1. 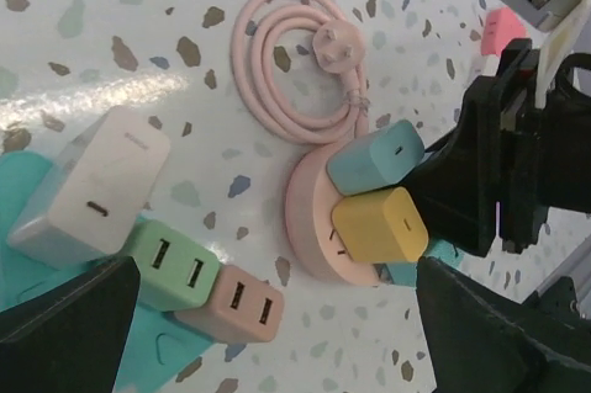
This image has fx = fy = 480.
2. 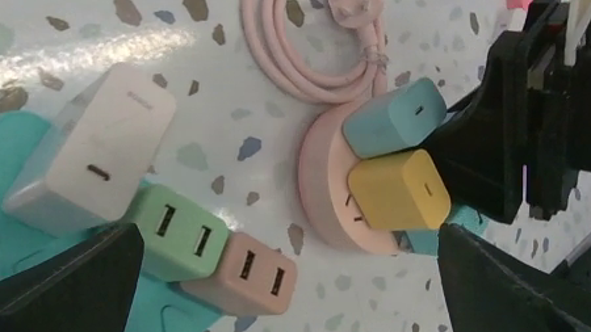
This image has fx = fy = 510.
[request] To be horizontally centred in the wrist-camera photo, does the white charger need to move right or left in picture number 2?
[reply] Right
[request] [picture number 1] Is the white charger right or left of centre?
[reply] Left
